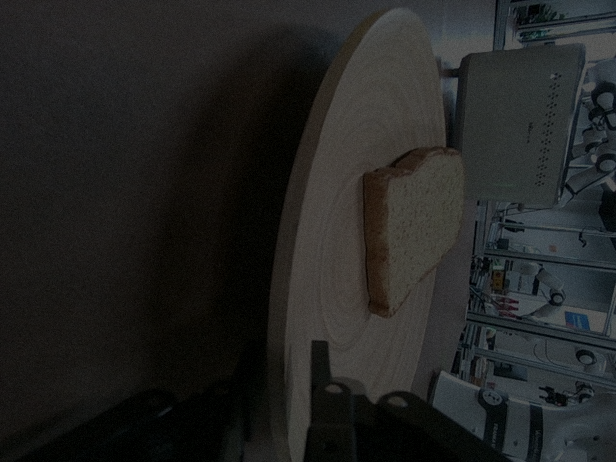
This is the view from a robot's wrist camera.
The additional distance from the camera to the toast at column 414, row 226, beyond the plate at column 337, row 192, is 8 centimetres.
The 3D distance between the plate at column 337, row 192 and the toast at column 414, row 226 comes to 10 centimetres.
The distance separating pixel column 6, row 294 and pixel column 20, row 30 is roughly 6 centimetres.
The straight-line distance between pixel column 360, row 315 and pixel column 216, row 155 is 18 centimetres.
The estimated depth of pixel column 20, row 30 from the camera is 9 centimetres.
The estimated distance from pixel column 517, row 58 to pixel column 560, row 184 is 21 centimetres.
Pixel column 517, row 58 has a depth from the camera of 56 centimetres.
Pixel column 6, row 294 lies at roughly 9 centimetres from the camera.
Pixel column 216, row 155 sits 15 centimetres from the camera.
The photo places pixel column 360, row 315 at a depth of 28 centimetres.
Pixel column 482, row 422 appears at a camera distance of 74 centimetres.
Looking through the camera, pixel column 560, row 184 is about 58 centimetres away.
